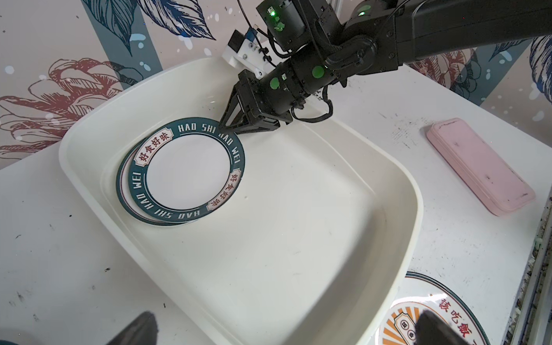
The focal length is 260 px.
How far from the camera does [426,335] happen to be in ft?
0.283

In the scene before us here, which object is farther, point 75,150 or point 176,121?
point 176,121

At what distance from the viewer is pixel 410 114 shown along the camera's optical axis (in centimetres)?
59.0

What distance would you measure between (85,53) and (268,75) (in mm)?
326

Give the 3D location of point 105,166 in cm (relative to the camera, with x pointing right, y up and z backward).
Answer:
(-27.2, 1.0, -43.0)

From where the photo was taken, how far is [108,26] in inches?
17.90

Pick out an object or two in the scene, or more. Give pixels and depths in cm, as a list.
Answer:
- flat pink case (479, 165): 48.0 cm
- green-banded plate (182, 171): 44.5 cm

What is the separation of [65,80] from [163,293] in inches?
14.58

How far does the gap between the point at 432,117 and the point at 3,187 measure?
810 millimetres

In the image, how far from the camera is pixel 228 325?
331 millimetres

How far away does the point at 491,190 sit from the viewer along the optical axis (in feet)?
1.472

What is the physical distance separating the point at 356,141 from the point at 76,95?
490 mm

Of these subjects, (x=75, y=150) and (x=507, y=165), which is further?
(x=507, y=165)

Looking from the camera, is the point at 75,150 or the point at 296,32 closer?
the point at 296,32

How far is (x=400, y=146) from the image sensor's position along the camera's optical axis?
53.2 cm

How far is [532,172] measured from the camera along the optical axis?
51.7 centimetres

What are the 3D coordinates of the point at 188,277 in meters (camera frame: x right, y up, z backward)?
(-0.119, -0.133, -0.363)

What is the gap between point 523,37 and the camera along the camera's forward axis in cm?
22.5
